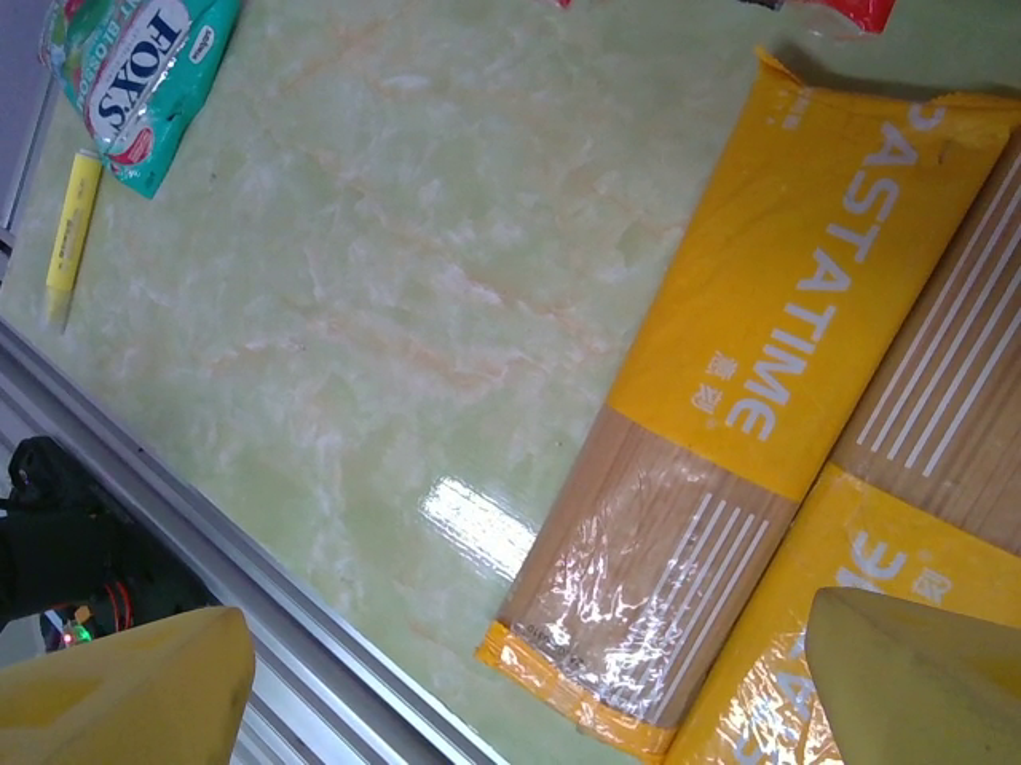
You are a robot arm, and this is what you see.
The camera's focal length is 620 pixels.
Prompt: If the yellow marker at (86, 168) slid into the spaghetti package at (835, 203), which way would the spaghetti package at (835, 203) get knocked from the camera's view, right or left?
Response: Right

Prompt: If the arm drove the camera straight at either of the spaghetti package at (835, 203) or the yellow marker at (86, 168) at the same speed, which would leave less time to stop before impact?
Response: The spaghetti package

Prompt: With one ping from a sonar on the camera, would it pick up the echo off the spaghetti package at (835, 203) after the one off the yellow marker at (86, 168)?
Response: No

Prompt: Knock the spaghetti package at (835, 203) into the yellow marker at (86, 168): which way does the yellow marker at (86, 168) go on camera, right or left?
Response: Left

